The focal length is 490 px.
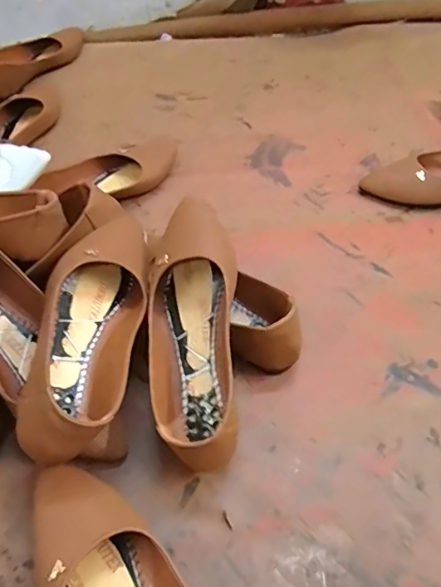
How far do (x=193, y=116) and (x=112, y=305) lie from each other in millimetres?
428

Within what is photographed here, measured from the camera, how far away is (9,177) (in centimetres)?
51.8

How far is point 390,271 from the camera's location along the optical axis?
0.57 metres

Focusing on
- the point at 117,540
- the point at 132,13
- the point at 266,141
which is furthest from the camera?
the point at 132,13

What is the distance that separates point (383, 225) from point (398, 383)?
9.13 inches

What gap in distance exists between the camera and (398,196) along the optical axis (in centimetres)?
65.1

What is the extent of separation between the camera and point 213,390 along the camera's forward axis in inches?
17.27

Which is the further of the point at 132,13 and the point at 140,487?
the point at 132,13

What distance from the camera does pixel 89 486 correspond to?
37.3 centimetres

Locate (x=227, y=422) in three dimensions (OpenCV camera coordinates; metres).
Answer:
(0.005, 0.097, 0.374)

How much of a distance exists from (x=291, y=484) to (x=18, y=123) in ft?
2.09

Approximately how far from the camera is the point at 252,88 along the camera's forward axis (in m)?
0.82

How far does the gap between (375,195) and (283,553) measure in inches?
18.29

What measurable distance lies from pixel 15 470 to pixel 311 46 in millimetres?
861

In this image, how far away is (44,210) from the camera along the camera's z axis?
0.48 meters

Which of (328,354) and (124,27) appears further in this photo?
(124,27)

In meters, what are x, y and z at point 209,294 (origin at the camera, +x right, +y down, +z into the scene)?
(-0.010, 0.001, 0.464)

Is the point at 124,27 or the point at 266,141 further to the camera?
the point at 124,27

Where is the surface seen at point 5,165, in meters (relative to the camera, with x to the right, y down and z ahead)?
(-0.228, -0.136, 0.516)

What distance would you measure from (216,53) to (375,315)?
2.015ft

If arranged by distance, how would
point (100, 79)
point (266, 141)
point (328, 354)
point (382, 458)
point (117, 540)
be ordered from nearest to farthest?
point (117, 540), point (382, 458), point (328, 354), point (266, 141), point (100, 79)

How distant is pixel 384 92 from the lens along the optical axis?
80.2 cm

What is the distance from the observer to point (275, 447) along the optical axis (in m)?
0.44
